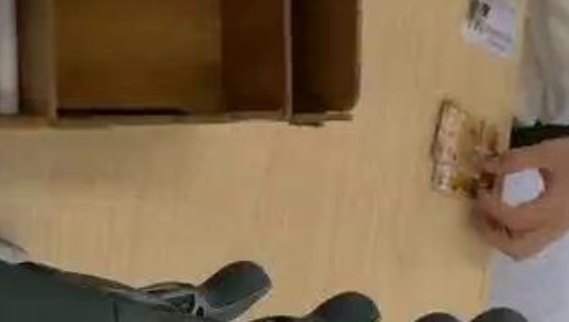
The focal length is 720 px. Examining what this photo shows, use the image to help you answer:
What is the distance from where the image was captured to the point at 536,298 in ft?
7.45

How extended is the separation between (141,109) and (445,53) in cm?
34.5

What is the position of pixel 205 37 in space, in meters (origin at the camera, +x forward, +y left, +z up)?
(0.364, 0.039, 0.063)

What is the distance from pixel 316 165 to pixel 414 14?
0.535 ft

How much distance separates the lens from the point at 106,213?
16.26 inches

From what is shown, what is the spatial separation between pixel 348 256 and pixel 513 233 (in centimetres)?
20.6

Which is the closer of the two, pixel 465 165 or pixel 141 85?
pixel 141 85

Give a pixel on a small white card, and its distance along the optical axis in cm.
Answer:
(488, 18), 65.7 cm

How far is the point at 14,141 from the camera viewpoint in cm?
37.7

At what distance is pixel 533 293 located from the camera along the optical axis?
88.96 inches

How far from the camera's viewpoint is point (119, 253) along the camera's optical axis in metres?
0.42

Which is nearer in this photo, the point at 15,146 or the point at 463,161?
the point at 15,146

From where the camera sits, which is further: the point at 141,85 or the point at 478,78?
the point at 478,78

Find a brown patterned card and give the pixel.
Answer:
(459, 147)

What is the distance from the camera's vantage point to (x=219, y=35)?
366 millimetres

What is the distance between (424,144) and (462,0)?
137 mm

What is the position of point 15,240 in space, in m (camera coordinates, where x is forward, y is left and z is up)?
(0.380, 0.137, -0.041)

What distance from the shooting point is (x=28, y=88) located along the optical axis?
31.2cm

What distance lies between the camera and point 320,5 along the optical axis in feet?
1.12
